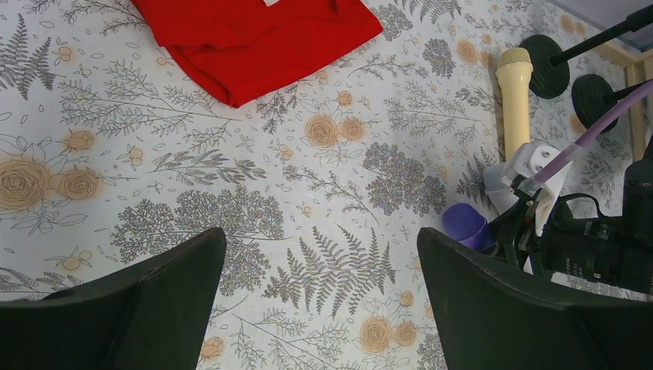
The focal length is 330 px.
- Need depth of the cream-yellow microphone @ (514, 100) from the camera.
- 483mm.
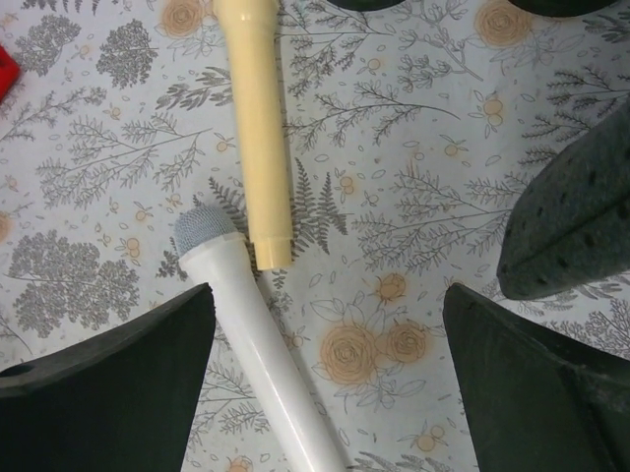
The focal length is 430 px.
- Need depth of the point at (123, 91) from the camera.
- 374mm.
